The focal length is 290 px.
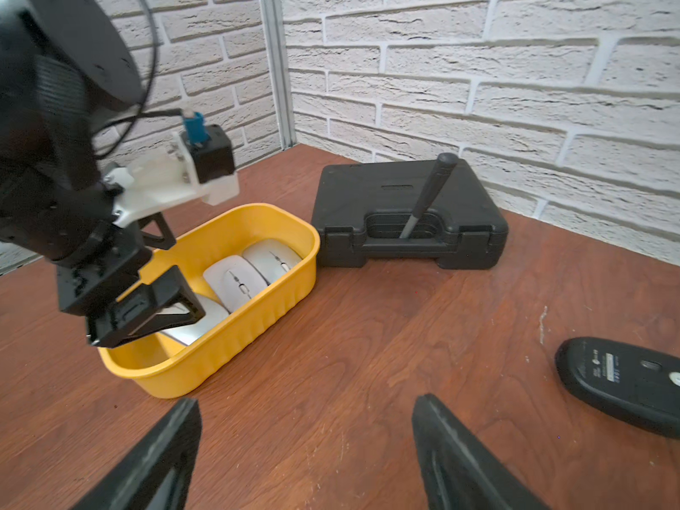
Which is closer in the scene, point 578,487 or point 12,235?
point 12,235

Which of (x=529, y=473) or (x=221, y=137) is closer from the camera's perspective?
(x=221, y=137)

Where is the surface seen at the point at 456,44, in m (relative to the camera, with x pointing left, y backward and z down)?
(-0.176, -0.458, -0.302)

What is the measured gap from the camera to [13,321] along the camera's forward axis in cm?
34.3

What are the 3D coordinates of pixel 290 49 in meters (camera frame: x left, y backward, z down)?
(0.125, -0.694, -0.475)

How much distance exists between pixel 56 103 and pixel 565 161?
544 millimetres

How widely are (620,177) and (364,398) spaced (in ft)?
1.368

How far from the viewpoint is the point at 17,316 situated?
349 mm

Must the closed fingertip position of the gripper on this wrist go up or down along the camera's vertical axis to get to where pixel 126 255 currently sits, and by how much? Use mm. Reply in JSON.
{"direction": "up", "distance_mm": 49}

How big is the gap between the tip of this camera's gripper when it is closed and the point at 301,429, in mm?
180

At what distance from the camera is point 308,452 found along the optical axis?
0.236m

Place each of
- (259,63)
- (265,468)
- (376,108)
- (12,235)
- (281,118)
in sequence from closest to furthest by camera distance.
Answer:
(12,235), (265,468), (376,108), (259,63), (281,118)

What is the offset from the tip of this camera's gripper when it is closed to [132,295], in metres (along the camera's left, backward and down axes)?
(0.139, -0.094, -0.022)

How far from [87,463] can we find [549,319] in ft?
1.516

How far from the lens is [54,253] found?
0.164 meters

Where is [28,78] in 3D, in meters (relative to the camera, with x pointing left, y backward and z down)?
(0.128, -0.102, -0.068)

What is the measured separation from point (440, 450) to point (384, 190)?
1.215 feet

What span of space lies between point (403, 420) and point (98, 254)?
0.267 meters

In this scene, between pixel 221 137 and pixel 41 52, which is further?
pixel 221 137

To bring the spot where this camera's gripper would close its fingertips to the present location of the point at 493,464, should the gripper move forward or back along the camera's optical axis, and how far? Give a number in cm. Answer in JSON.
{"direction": "back", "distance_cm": 2.2}

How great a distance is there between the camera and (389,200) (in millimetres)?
404

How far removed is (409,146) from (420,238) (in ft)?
0.928

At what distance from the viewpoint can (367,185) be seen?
43.7 cm

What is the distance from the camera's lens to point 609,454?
0.243m

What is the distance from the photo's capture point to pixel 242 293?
0.328m

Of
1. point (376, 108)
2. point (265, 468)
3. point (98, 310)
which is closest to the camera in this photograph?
point (98, 310)

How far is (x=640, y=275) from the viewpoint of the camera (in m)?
0.376
